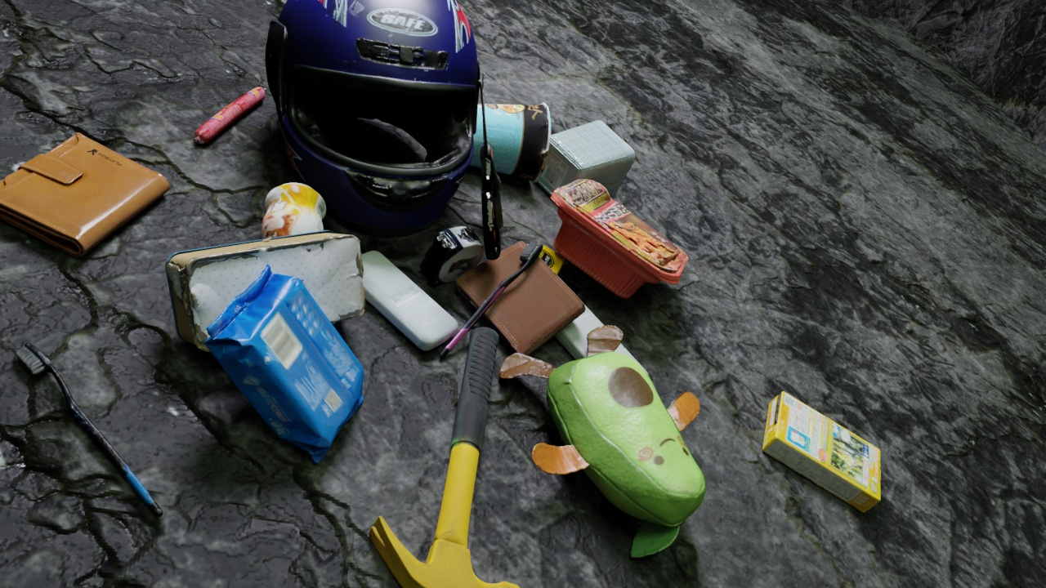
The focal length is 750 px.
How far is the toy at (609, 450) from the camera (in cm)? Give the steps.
Opposite edges: (504, 359), (679, 529)
True span ≈ 24.4 cm
Span in the image = √((679 - 504)² + (529 - 359)²) = 244 px
Depth = focal length × true span / span in the image = 750 × 24.4 / 244 = 75.0 cm
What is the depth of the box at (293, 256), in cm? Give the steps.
Opposite edges: (171, 303), (362, 274)
True span ≈ 18.0 cm
Span in the image = √((362 - 171)² + (303 - 274)²) = 193 px
Depth = focal length × true span / span in the image = 750 × 18.0 / 193 = 69.9 cm
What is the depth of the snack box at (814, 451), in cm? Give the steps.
Opposite edges: (766, 416), (880, 486)
True span ≈ 15.9 cm
Span in the image = √((880 - 766)² + (486 - 416)²) = 134 px
Depth = focal length × true span / span in the image = 750 × 15.9 / 134 = 89.0 cm
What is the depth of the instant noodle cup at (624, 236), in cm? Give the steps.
Opposite edges: (556, 188), (675, 284)
True span ≈ 19.5 cm
Span in the image = √((675 - 556)² + (284 - 188)²) = 153 px
Depth = focal length × true span / span in the image = 750 × 19.5 / 153 = 95.6 cm
